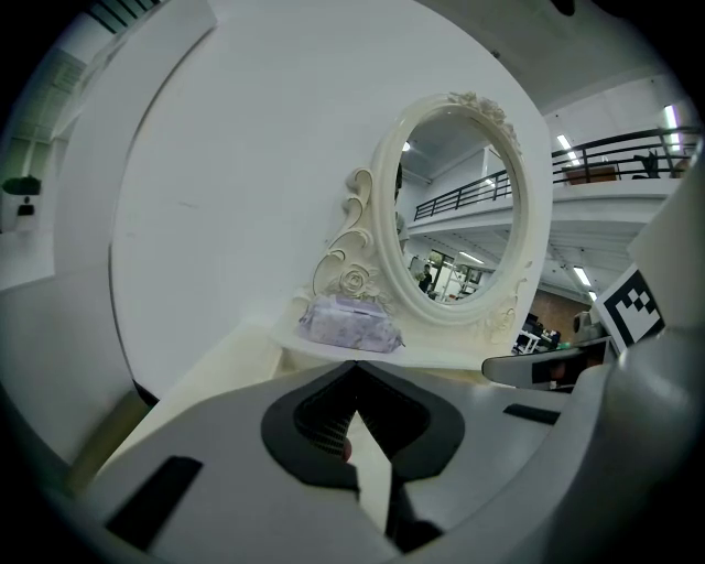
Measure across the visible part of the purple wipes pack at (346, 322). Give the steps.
Actual size ≈ 15.7 cm
Opposite edges: (304, 315), (400, 332)
Apparent size = √((400 - 304)² + (332 - 315)²) = 97 px
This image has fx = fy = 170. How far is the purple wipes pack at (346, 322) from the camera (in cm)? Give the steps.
Distance from the camera = focal length · actual size / apparent size = 170 · 15.7 / 97 = 27.5 cm
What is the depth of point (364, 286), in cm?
34.9
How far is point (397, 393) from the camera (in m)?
0.068
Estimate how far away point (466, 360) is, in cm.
32.6
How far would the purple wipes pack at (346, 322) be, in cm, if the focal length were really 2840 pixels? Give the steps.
Distance from the camera = focal length · actual size / apparent size = 2840 · 15.7 / 97 = 459.7 cm
